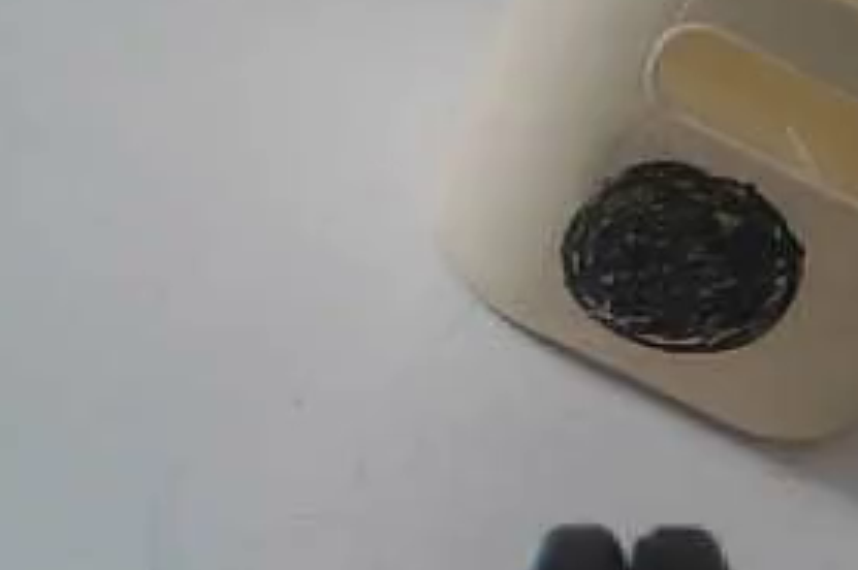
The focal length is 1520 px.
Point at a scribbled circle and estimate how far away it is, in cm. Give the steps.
Position in the image: (679, 255)
Endpoints: (571, 224), (795, 296)
Span in the image = √((795 − 571)² + (296 − 224)²) = 235 px
Real span ≈ 6.8 cm
Depth = focal length × real span ÷ span in the image = 1520 × 6.8 ÷ 235 = 44.0 cm
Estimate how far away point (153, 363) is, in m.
0.384
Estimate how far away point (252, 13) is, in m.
0.555
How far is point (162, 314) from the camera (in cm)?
40.1
